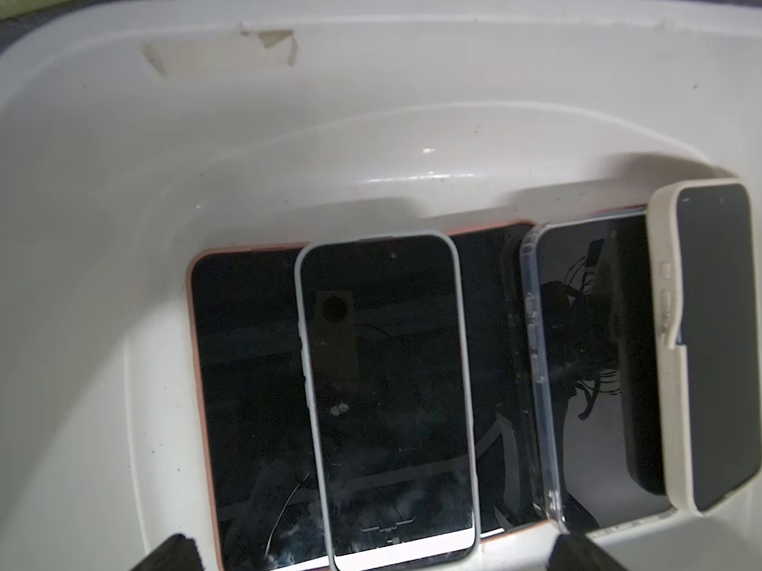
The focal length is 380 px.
Give me the width of the white-cased phone near (387, 402), please. (Unit: inches)
=> 2.9 inches
How distant is the white-cased phone near (387, 402) from the orange-cased phone near (245, 402) (inches)?
=> 2.5 inches
How long is the white-cased phone near (387, 402) (inches)?
=> 5.7 inches
depth of the white-cased phone near (387, 402)
(Unit: inches)
=> 6.7 inches
